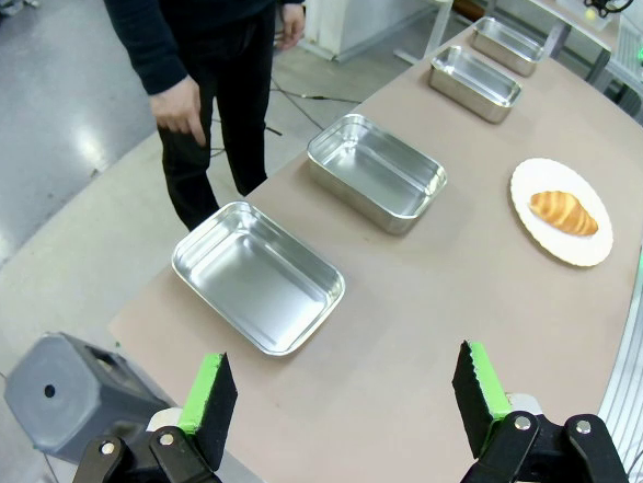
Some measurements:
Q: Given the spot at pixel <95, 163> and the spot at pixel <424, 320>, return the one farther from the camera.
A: The spot at pixel <95, 163>
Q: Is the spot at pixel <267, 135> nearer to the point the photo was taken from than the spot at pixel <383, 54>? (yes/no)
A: Yes
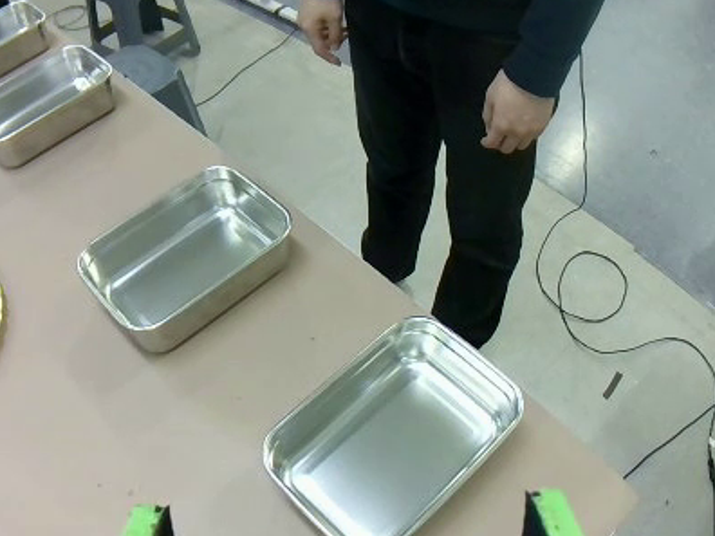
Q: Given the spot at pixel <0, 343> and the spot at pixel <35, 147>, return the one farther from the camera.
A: The spot at pixel <35, 147>
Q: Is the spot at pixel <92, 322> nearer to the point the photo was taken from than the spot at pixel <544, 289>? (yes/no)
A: Yes
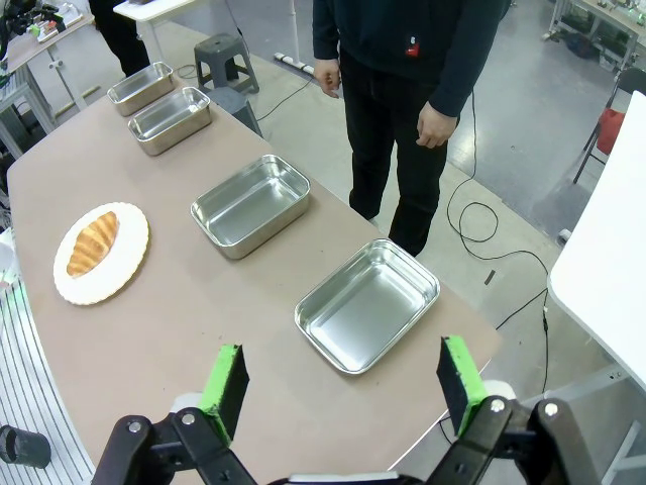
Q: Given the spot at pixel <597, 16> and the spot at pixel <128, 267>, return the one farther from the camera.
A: The spot at pixel <597, 16>
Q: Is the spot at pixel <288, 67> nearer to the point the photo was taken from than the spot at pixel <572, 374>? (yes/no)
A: No
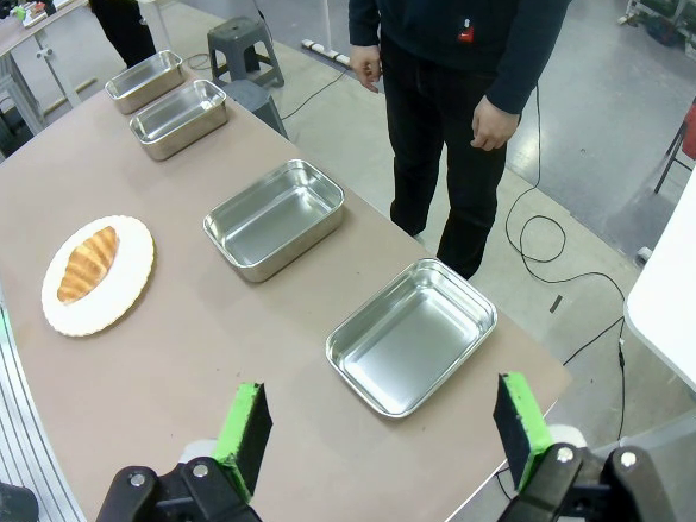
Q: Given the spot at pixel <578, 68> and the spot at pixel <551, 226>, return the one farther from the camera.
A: The spot at pixel <578, 68>
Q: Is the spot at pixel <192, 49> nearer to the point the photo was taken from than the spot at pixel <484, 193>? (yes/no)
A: No
